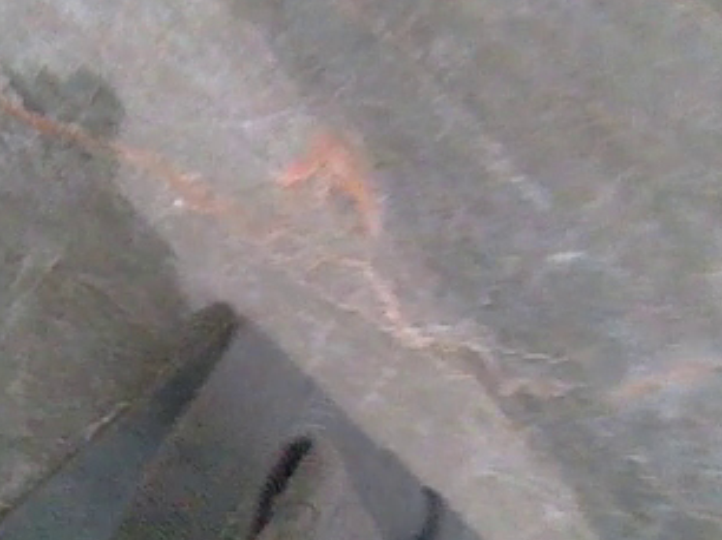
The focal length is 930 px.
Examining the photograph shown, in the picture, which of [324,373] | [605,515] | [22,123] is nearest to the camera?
[22,123]

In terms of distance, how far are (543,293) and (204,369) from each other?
62 mm

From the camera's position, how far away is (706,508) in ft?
0.616

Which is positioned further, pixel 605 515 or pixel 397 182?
pixel 605 515

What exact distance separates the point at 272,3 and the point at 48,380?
0.227 ft

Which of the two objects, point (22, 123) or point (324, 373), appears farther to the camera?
point (324, 373)

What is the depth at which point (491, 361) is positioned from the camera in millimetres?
168

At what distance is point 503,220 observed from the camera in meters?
0.165

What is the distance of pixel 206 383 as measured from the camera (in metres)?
0.149

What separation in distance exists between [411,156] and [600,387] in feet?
0.186

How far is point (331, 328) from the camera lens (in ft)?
0.513

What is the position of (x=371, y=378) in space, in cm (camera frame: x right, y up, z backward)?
(0.1, -1.9, -16.0)

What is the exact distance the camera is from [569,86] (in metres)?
0.166

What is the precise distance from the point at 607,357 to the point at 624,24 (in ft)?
0.193

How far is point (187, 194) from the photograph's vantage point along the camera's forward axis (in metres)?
0.145

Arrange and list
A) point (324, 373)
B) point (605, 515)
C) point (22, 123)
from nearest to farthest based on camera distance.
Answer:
point (22, 123) < point (324, 373) < point (605, 515)

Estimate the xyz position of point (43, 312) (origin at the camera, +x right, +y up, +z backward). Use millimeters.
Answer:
(-49, -7, -140)

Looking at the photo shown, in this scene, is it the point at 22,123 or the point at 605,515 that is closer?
the point at 22,123

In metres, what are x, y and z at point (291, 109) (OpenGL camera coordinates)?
(-0.011, 0.026, -0.149)

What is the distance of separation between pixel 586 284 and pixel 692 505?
0.167 ft

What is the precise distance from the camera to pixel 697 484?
0.611 feet

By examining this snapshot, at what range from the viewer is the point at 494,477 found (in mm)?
171
